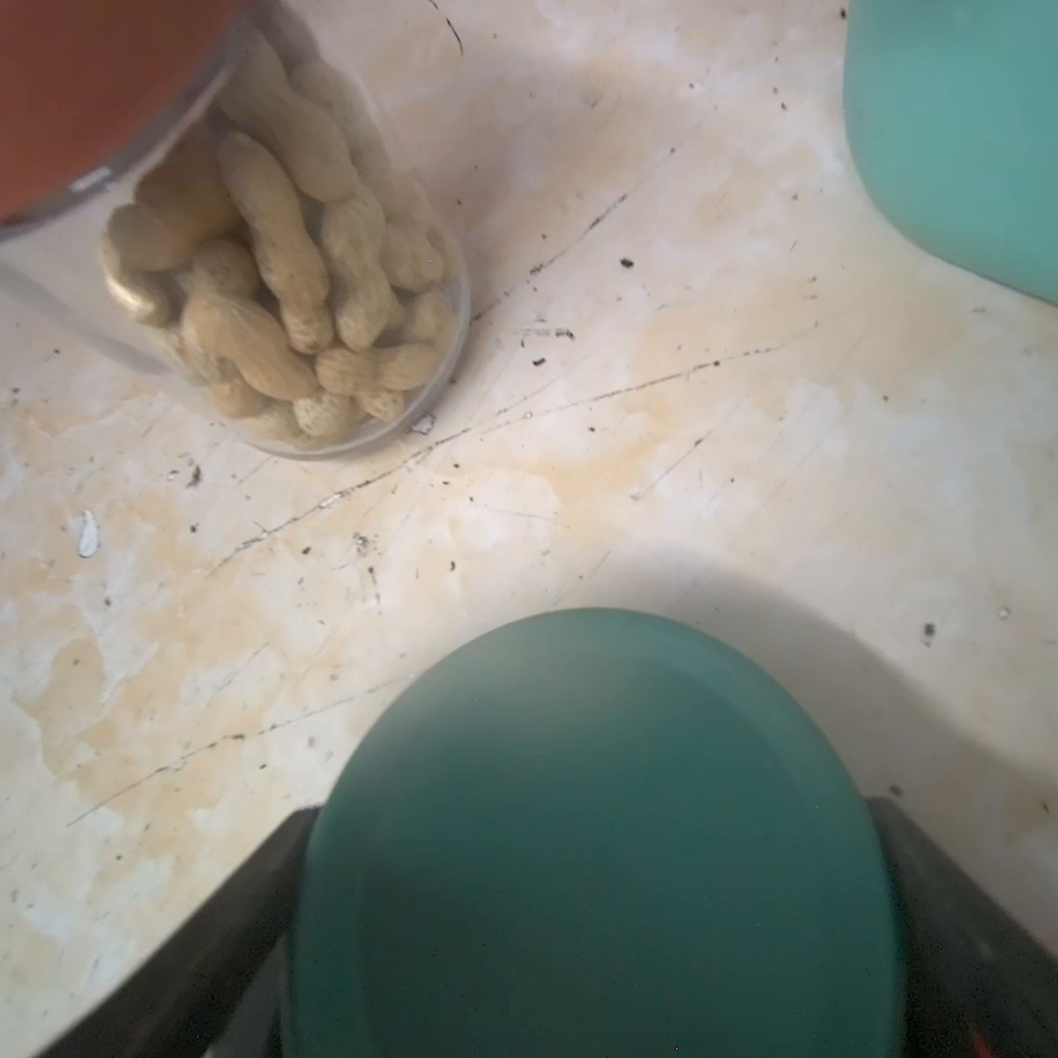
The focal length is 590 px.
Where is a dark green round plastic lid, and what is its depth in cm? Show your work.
Location: (700, 883)
Edge pixels: (314, 834), (875, 834)
Size in the image = 875 - 314 = 561 px
Actual size: about 7.5 cm
Depth = focal length * actual size / size in the image = 590 * 7.5 / 561 = 7.9 cm
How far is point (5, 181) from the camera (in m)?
0.085
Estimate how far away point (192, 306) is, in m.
0.113
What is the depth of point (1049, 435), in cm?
12.9
